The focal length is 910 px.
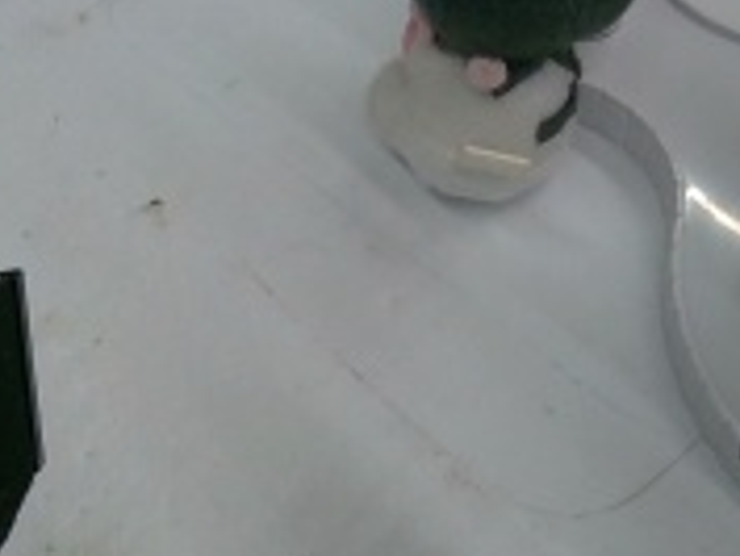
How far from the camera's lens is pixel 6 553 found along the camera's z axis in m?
0.220

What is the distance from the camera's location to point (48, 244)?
0.283 metres

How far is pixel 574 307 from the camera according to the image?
0.794ft

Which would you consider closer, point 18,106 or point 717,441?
point 717,441

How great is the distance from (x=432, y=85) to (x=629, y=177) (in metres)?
0.066

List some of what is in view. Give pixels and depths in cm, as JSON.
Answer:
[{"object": "thin shiny strip", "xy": [666, 232], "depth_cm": 25.0}]

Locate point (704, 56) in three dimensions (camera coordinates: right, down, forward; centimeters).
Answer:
(9.7, -6.5, 27.4)

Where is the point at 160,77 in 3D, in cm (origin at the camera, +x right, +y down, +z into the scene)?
(-7.6, -7.3, 32.4)

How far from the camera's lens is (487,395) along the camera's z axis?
9.04 inches

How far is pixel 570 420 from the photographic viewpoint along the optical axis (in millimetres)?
223

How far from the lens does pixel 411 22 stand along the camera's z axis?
0.831 ft

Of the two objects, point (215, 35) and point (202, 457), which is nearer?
point (202, 457)

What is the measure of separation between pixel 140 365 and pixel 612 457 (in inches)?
4.96

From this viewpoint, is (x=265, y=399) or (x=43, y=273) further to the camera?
(x=43, y=273)

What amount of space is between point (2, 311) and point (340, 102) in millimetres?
220

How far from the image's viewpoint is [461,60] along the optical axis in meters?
0.235

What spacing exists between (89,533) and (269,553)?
0.154 feet

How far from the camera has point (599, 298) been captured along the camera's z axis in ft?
0.794
